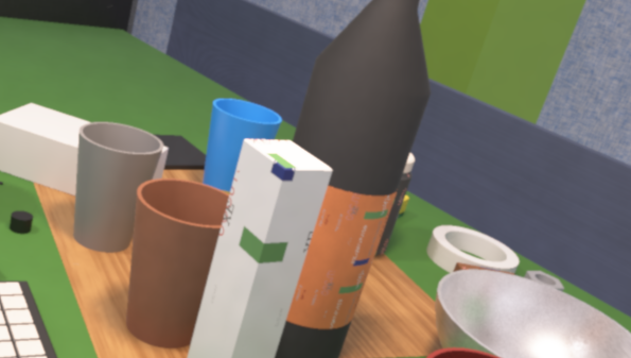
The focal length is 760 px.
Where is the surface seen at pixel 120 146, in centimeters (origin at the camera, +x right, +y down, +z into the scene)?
(-18.4, -3.1, 71.0)

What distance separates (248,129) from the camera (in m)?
0.804

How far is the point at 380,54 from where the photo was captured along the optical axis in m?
0.526

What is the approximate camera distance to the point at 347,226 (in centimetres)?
55.7

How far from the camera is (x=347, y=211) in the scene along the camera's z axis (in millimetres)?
553

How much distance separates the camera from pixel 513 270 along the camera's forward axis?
883 millimetres

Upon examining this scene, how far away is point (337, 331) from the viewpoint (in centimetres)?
59.9

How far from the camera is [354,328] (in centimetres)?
68.6

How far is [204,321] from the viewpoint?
1.687ft

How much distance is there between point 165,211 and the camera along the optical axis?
23.50 inches

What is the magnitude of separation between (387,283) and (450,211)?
0.457 meters

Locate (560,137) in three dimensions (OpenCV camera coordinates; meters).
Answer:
(0.348, -0.058, 1.102)

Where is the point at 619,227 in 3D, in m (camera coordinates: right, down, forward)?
(0.411, 0.066, 1.046)
